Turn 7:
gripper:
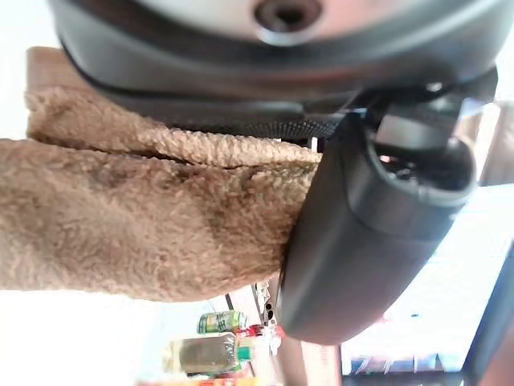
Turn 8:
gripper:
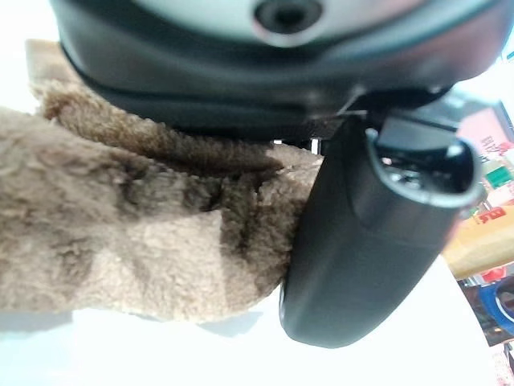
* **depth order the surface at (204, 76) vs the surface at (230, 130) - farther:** The surface at (230, 130)
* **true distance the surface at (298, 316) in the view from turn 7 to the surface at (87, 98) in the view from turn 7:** 120 millimeters
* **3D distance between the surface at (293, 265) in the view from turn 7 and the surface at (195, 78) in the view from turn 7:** 60 millimeters
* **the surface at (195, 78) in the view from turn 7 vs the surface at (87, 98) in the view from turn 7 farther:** The surface at (87, 98) in the view from turn 7
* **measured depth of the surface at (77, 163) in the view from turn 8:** 69 millimeters
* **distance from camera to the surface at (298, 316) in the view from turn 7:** 84 millimeters
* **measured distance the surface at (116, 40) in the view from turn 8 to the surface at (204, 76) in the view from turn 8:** 16 millimeters
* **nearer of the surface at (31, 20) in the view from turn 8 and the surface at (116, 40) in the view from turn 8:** The surface at (116, 40) in the view from turn 8
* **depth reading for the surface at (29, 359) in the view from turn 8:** 71 millimeters
